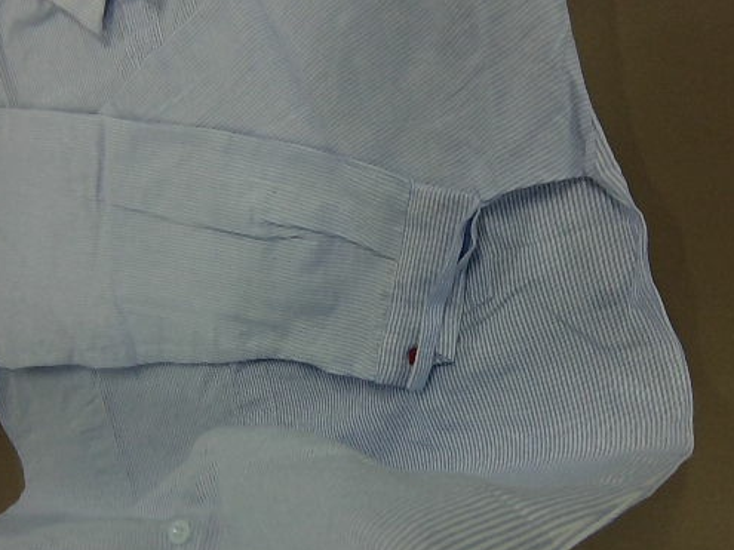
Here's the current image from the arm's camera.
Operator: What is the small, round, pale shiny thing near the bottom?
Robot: It is a button.
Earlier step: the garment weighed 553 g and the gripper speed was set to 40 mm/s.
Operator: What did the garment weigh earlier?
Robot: The garment weighed 553 g.
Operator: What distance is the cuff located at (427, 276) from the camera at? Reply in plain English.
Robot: 39.2 cm, roughly.
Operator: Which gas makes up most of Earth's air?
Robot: Nitrogen
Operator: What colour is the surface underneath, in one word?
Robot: Brown
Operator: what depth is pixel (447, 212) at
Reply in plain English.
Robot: Maybe 38.0 cm.
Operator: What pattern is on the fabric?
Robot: The fabric has thin blue and white stripes.
